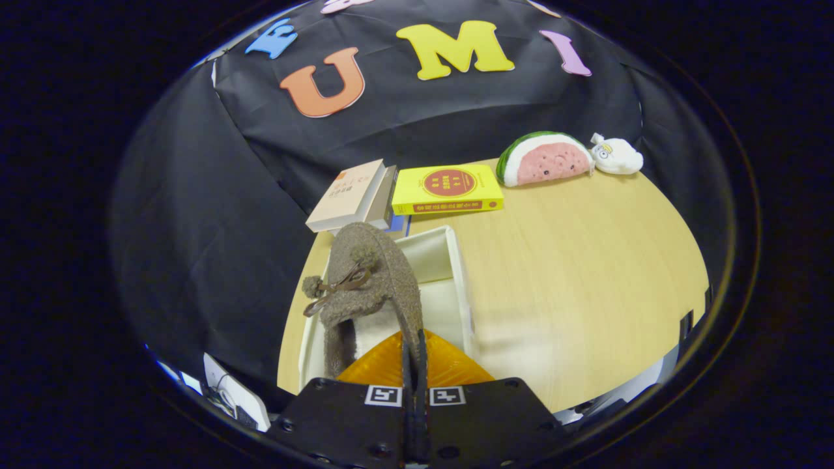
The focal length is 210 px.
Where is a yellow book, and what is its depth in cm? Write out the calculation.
Pixel: (456, 187)
Edges: (394, 191), (499, 186)
Apparent size = sqrt((499 - 394)^2 + (191 - 186)^2) = 105 px
Actual size: about 26.4 cm
Depth = focal length * actual size / apparent size = 210 * 26.4 / 105 = 52.8 cm
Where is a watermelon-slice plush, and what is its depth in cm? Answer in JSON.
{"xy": [545, 157], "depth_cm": 43.7}
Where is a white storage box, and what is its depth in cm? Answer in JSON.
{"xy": [430, 248], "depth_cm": 28.3}
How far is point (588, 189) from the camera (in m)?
0.447
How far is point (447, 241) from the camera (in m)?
0.270
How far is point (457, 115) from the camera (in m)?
0.630
